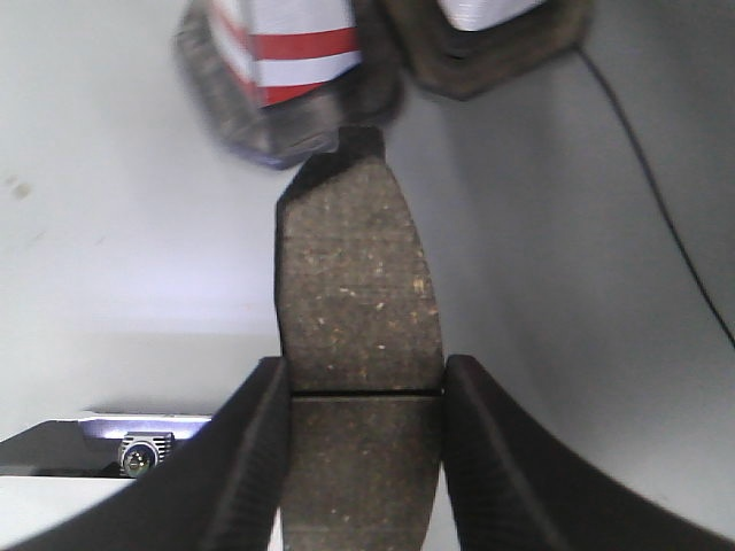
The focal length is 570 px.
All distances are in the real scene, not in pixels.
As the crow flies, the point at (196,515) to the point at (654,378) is 1.09 metres.
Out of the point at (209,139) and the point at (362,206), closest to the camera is the point at (362,206).
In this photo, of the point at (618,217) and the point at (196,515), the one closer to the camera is the point at (196,515).
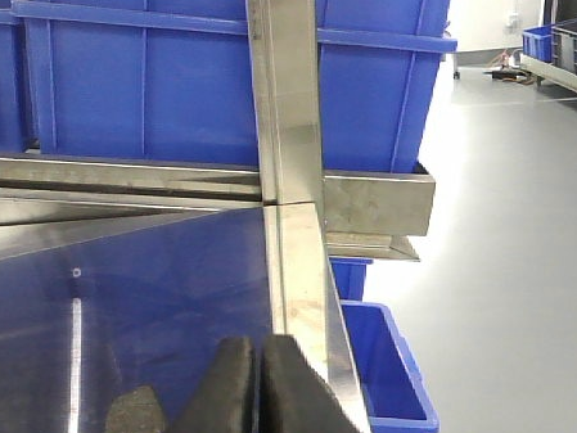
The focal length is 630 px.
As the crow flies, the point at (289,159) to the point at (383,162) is 0.16 metres.
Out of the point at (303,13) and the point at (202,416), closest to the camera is the point at (202,416).
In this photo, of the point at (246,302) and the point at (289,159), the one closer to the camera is the point at (246,302).
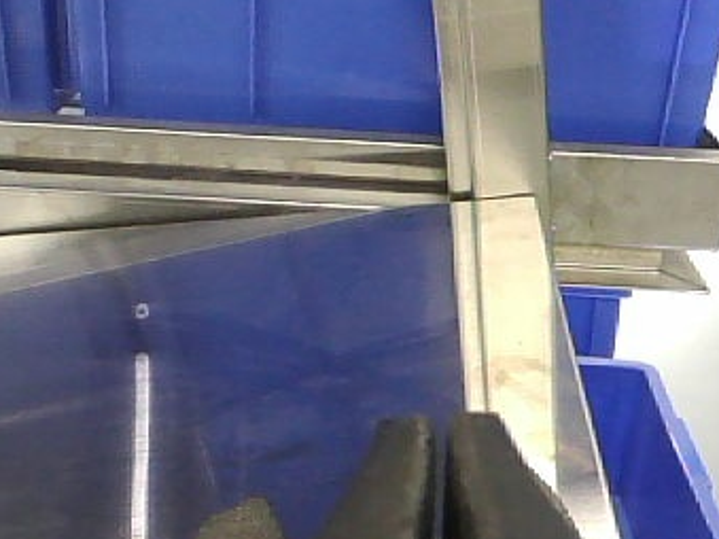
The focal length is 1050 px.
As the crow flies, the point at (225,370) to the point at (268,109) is 0.29 metres.
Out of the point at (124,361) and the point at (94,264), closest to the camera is the point at (124,361).
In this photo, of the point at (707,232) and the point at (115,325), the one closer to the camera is the point at (115,325).
